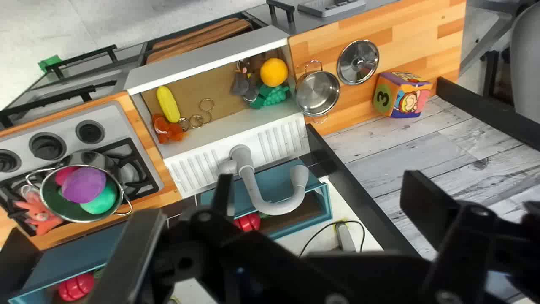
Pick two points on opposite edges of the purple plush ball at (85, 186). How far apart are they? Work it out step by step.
True size ≈ 5.7 cm
Edge pixels: (72, 173), (96, 196)
Size in pixels = √((96 - 72)² + (196 - 173)²) = 33 px
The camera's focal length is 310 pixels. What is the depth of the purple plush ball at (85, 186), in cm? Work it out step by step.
Depth = focal length × true size / size in pixels = 310 × 5.7 / 33 = 53.5 cm
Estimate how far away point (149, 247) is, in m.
0.09
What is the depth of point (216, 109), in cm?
70.2
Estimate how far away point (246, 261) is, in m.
0.09
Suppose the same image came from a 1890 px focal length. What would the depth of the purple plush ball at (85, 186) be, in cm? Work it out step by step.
Depth = focal length × true size / size in pixels = 1890 × 5.7 / 33 = 326.5 cm
